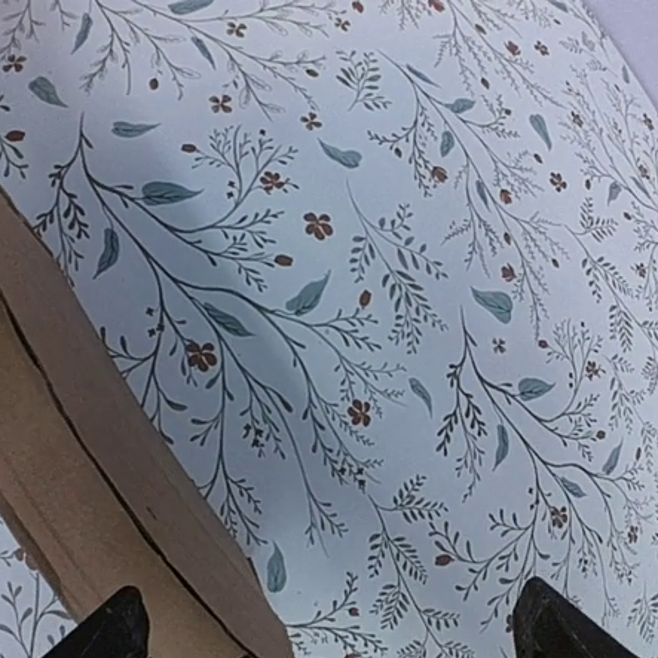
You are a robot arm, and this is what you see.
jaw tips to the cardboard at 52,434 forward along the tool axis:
5 cm.
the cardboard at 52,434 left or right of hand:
Left.
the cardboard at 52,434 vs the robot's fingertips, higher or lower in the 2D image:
Higher.
